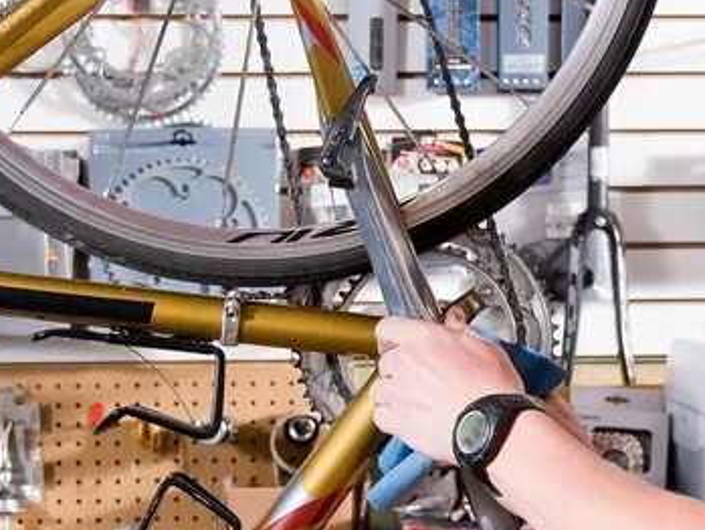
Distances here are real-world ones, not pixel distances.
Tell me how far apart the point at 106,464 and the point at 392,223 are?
1446mm

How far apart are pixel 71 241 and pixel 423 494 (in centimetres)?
96

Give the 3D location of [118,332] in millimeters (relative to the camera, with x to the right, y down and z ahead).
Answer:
(-240, 70, 1670)

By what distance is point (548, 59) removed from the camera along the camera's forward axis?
2674 millimetres

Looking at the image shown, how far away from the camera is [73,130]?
273cm

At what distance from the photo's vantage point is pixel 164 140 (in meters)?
2.64

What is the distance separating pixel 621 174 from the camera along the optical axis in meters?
2.75

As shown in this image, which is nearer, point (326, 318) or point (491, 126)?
point (326, 318)

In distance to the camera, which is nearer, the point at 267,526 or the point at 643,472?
the point at 267,526

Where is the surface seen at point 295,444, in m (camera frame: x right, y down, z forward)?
(-0.09, 0.30, 2.66)

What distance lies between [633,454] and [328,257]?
36.2 inches

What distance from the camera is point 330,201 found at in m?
2.66

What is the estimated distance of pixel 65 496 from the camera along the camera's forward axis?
2681 mm

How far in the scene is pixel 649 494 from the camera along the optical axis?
1092mm

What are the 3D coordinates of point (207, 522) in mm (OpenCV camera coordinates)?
(-240, 429, 2673)

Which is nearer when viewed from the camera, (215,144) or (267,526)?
(267,526)

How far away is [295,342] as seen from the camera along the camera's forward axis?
1538 millimetres

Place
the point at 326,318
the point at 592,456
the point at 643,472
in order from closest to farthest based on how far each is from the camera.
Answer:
the point at 592,456 < the point at 326,318 < the point at 643,472

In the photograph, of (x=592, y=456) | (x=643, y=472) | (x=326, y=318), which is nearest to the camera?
(x=592, y=456)

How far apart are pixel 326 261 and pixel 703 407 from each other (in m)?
0.94

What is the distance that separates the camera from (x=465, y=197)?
1623mm

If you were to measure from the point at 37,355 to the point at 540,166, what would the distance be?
1316 millimetres

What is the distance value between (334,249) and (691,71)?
130 cm
